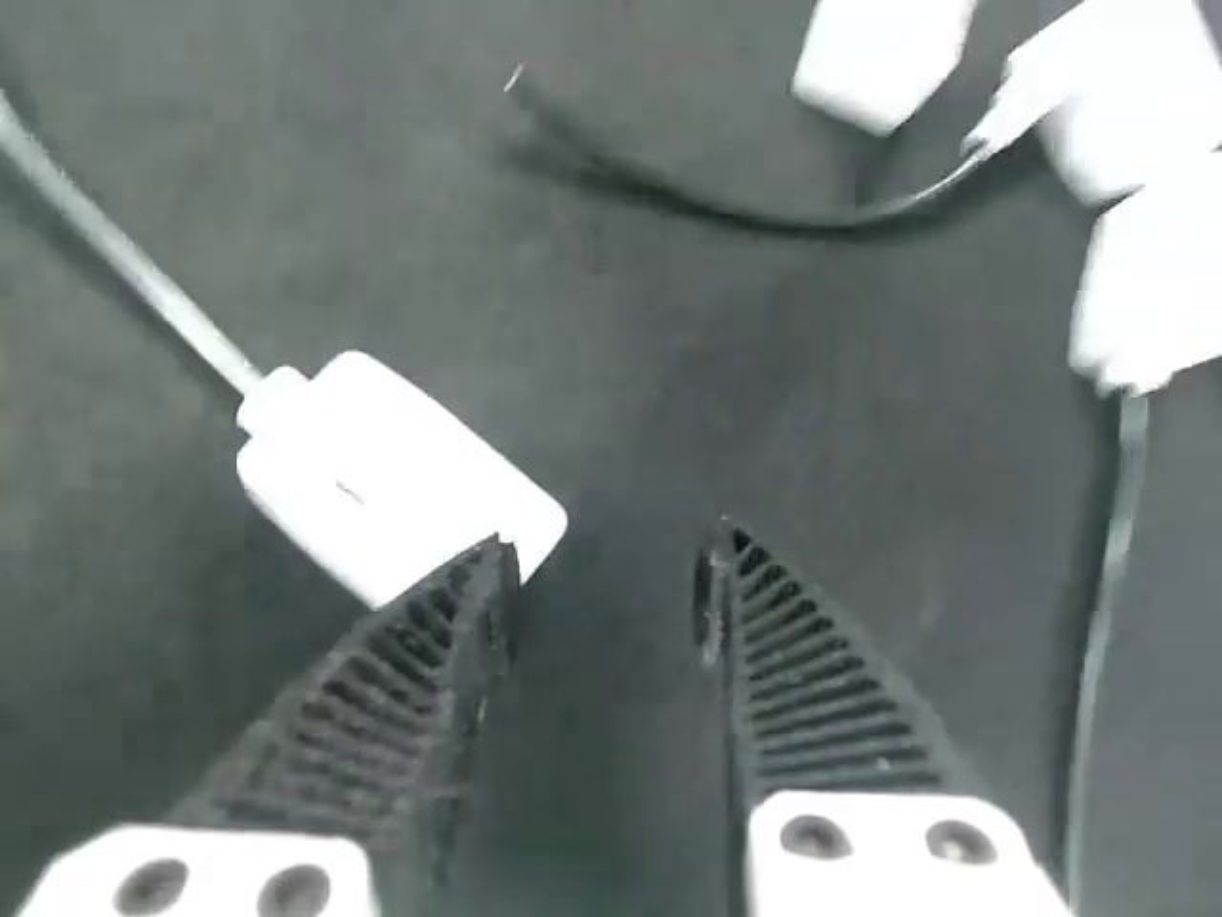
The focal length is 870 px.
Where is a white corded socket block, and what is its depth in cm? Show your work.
Pixel: (371, 476)
Endpoints: (323, 565), (450, 412)
Apparent size = sqrt((450 - 323)**2 + (565 - 412)**2) = 199 px
Physical size ~ 3.4 cm
Depth = focal length * physical size / apparent size = 870 * 3.4 / 199 = 14.9 cm
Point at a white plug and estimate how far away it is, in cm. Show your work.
Pixel: (875, 58)
Endpoints: (806, 32), (948, 74)
Apparent size = sqrt((948 - 806)**2 + (74 - 32)**2) = 148 px
Physical size ~ 3.6 cm
Depth = focal length * physical size / apparent size = 870 * 3.6 / 148 = 21.2 cm
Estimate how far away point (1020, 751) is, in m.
0.187
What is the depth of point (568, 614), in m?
0.165
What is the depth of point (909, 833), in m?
0.077
